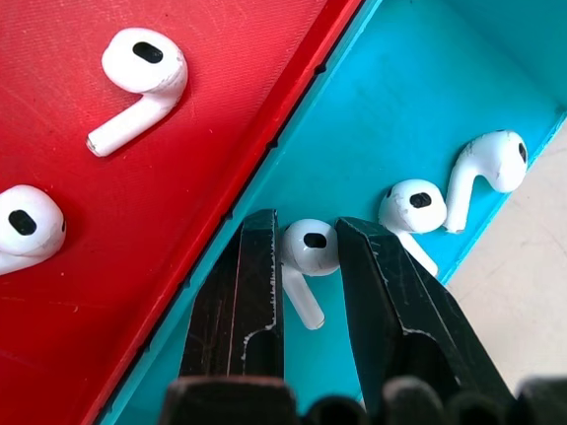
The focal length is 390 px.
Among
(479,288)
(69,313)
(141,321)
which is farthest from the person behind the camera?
(479,288)

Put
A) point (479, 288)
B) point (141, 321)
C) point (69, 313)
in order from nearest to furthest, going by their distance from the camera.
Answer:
point (141, 321), point (69, 313), point (479, 288)

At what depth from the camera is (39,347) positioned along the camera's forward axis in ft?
0.342

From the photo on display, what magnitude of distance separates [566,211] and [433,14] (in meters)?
0.084

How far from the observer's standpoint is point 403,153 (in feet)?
0.395

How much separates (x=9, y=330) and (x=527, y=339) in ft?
0.560

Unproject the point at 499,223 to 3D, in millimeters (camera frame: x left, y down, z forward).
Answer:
(-74, 4, 133)

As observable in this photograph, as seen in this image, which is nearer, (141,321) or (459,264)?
(141,321)

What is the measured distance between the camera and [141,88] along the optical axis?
0.293 feet

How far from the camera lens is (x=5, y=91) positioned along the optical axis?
0.093 metres

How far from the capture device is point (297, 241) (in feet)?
0.313

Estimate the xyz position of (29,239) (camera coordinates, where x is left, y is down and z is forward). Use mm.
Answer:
(59, 6, 89)

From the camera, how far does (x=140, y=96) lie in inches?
3.84

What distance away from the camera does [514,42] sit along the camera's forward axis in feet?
0.370

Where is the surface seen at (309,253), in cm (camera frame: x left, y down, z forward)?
(-0.6, 1.0, 9.5)

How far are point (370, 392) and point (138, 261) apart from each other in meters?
0.068

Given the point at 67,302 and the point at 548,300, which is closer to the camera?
the point at 67,302

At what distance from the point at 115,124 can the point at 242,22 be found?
0.137 ft

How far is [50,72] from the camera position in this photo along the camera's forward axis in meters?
0.094

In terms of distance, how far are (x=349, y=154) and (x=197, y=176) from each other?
0.045 meters

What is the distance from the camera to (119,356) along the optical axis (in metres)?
0.088

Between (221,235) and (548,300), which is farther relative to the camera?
(548,300)

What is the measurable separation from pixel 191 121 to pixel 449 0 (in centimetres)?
8.3
